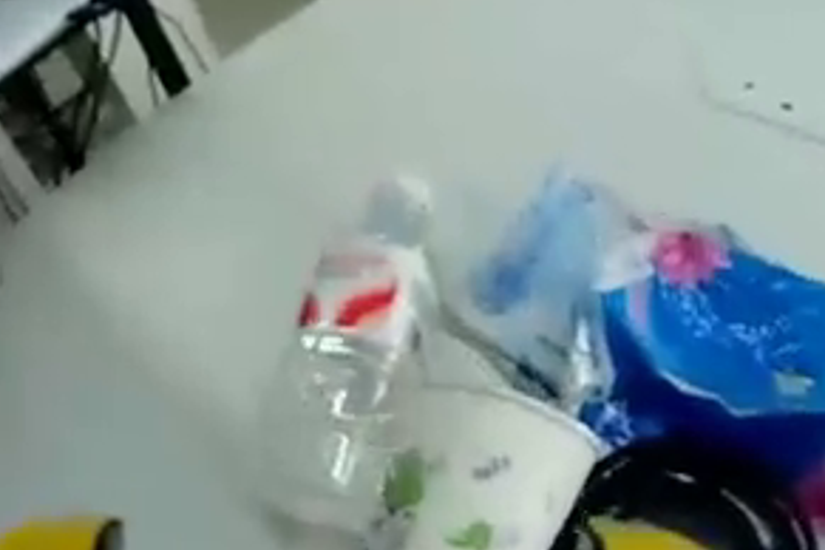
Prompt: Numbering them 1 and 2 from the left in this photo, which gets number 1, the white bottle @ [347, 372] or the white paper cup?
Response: The white bottle.

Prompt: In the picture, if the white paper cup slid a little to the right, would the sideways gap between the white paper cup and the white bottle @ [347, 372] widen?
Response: Yes.

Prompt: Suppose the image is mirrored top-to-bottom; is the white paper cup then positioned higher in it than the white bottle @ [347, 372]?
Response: Yes.

